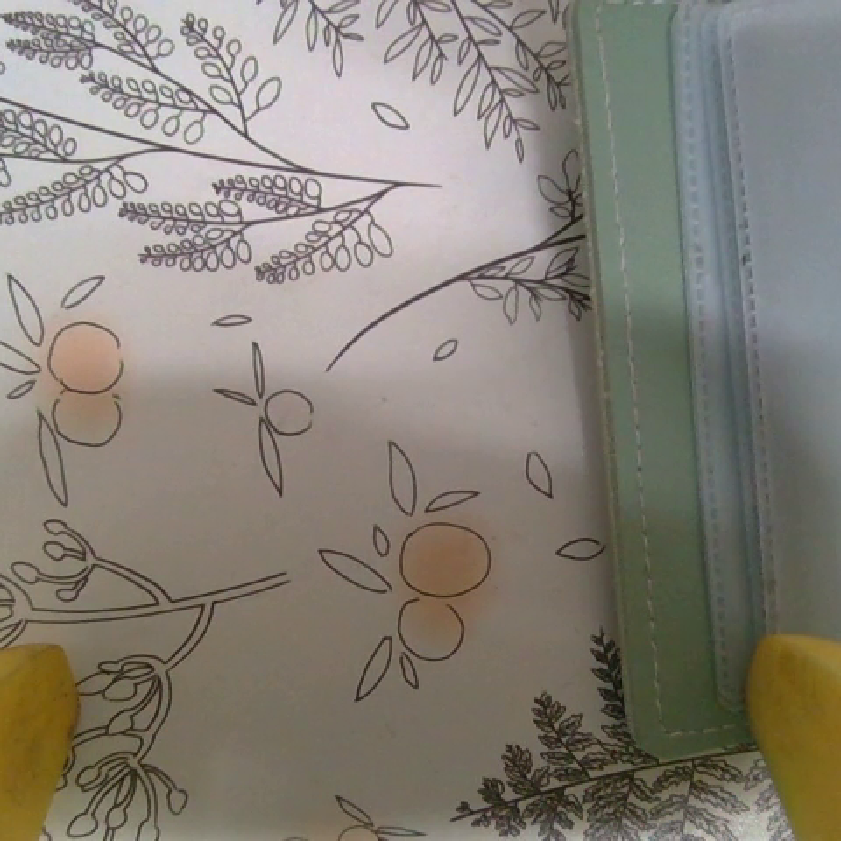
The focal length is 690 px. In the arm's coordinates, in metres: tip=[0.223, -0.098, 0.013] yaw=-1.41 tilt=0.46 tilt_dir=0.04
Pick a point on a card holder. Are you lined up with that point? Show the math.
Card holder: pixel (642, 440)
Going straight down, the gripper lands at: (409, 663)
Offset right in the image ≈ 0.032 m
Offset up in the image ≈ 0.031 m
Image right, in the arm's axes = (cos(yaw), sin(yaw)) = (cos(-1.41), sin(-1.41)) = (0.160, -0.987)
Image up, in the arm's axes = (-sin(yaw), cos(yaw)) = (0.987, 0.160)
Move = offset right * image right + offset up * image up = 0.032 * (0.160, -0.987) + 0.031 * (0.987, 0.160) = (0.036, -0.027) m
Target = tip + move = (0.223, -0.098) + (0.036, -0.027) = (0.259, -0.125) m
Distance to move = sqrt(0.036^2 + (-0.027)^2) = 0.045 m
Lined up (within 0.02 m)? 0.045 >= 0.02, so no
